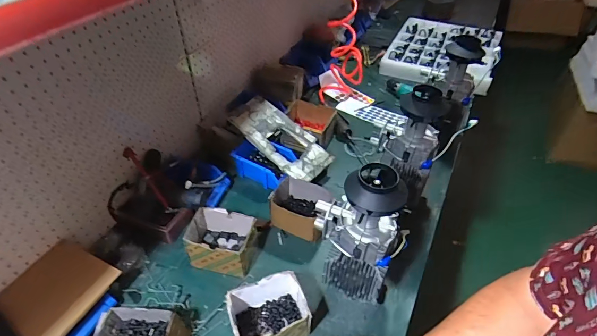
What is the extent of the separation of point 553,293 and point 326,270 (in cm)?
45.1

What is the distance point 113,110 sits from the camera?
0.820m

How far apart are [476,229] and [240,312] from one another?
1850 mm

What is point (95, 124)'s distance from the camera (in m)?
0.785

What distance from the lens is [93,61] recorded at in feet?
2.409

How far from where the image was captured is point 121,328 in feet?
2.328

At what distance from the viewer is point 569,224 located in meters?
2.112

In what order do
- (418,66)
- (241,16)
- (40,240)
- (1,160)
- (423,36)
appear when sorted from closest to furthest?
(1,160), (40,240), (241,16), (418,66), (423,36)

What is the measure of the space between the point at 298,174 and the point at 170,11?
52.0 centimetres

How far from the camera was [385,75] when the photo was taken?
153.0 centimetres

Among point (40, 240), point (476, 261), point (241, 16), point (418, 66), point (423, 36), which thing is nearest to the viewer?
point (40, 240)

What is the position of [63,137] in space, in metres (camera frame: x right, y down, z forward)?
(-0.476, -0.062, 0.729)

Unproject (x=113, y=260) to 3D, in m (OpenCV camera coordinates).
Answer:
(-0.442, 0.222, 0.862)

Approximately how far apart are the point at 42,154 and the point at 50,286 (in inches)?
12.80

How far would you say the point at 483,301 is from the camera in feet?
1.379

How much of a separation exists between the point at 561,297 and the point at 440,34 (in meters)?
1.714

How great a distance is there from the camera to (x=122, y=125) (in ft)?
2.820

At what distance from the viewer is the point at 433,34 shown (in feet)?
5.947

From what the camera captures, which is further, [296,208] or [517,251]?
[517,251]

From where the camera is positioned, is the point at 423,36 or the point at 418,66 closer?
the point at 418,66

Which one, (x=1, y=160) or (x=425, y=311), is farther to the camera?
(x=425, y=311)

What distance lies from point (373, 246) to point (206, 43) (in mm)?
735

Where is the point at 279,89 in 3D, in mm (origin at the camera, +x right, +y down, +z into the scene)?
(-67, -279, 1280)
